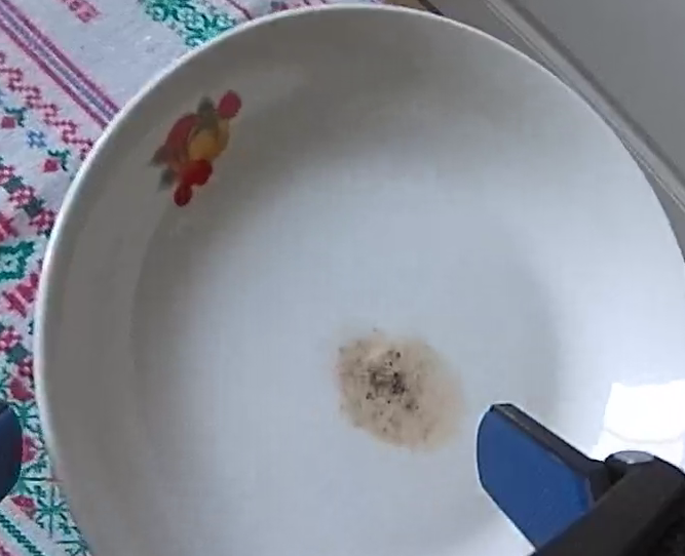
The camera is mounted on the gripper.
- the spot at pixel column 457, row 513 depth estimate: 20.3cm
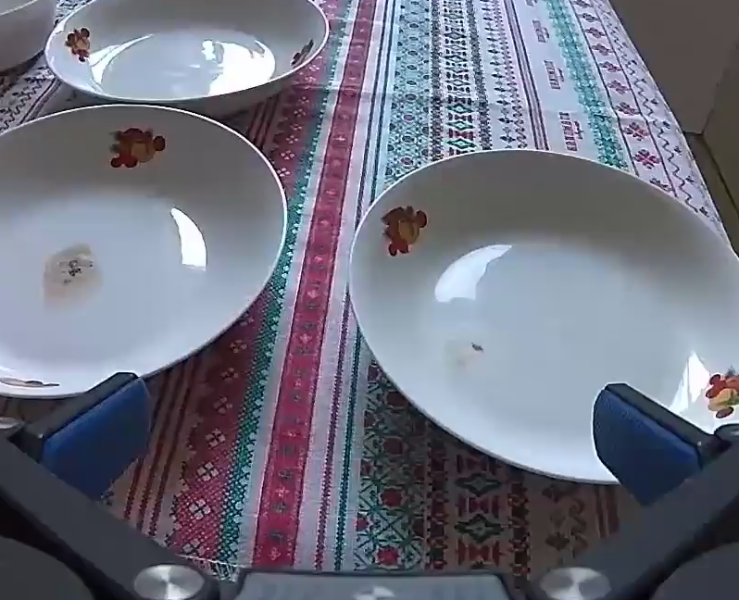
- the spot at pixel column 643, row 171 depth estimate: 38.8cm
